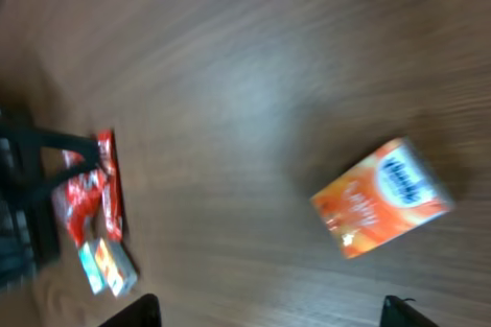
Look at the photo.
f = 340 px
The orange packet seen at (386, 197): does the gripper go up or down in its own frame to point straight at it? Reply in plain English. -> To aim directly at the orange packet seen at (386, 197), the end effector must shift, in its own frame, down.
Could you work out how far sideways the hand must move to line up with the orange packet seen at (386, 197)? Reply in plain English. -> To be in line with the orange packet seen at (386, 197), the fingertips should slide 7.1 cm to the right.
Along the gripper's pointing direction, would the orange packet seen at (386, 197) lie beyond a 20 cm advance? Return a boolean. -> False
